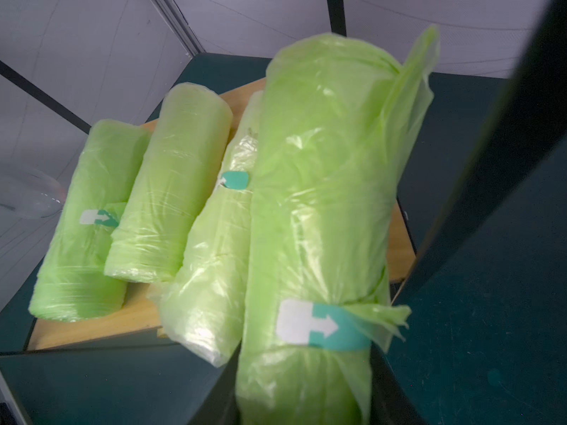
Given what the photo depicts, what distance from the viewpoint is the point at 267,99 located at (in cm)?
9.5

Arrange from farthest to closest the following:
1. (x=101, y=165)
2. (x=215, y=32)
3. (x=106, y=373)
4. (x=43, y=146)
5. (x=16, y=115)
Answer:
(x=215, y=32) > (x=43, y=146) > (x=16, y=115) > (x=106, y=373) > (x=101, y=165)

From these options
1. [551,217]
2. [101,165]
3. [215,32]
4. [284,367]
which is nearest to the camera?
[284,367]

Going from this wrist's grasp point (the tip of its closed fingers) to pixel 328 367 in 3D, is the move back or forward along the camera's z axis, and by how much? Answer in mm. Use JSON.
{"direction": "back", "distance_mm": 30}

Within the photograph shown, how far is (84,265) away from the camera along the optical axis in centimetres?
16.5

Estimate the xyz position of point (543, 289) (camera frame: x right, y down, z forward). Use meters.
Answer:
(0.275, 0.076, 0.236)

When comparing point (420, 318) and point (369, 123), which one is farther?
point (420, 318)

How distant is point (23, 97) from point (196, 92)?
1.689 feet

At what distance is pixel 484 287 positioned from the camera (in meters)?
0.25

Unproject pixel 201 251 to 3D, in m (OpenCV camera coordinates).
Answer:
(-0.041, 0.018, 0.123)

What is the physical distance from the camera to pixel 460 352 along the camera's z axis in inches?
9.45

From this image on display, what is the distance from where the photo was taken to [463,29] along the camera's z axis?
1.089 feet

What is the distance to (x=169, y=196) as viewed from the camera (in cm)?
16.1

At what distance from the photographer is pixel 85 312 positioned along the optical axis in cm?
16.3

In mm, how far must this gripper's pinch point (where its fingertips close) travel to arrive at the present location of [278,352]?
31

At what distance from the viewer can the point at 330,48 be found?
0.09 meters

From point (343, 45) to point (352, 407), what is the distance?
0.364 feet

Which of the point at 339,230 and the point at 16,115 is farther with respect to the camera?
the point at 16,115

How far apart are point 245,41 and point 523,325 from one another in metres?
0.68

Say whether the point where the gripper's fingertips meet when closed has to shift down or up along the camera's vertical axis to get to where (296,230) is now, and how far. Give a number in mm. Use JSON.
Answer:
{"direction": "up", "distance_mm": 44}

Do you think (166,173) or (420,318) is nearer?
(166,173)

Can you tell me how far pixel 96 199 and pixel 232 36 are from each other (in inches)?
21.66

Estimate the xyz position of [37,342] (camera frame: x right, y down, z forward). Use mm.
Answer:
(-192, 95, 200)

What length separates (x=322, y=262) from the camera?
0.07 m

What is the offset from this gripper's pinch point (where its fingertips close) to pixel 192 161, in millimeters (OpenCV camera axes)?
(-69, -83, 76)

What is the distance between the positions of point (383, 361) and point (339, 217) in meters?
0.05

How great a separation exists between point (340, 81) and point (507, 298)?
0.30 meters
